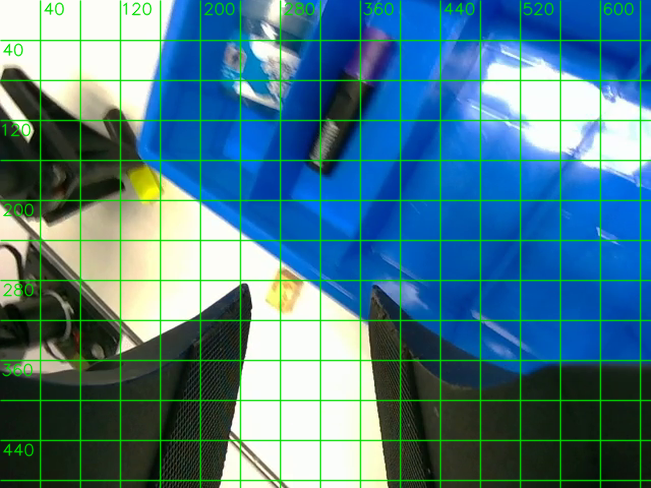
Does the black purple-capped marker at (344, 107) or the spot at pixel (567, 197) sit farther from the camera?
the black purple-capped marker at (344, 107)
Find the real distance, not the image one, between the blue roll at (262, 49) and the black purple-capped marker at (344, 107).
6.6cm
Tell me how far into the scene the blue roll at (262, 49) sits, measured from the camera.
25.0cm
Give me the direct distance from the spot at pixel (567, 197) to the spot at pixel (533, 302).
6.9cm
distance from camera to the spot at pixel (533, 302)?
25.8cm
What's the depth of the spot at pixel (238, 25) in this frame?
25.6cm
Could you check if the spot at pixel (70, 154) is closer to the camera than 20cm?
no
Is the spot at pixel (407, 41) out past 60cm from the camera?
no
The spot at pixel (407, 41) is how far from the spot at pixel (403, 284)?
16.5cm
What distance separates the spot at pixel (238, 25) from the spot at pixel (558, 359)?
30.0cm
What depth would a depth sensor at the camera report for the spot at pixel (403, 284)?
27.4cm
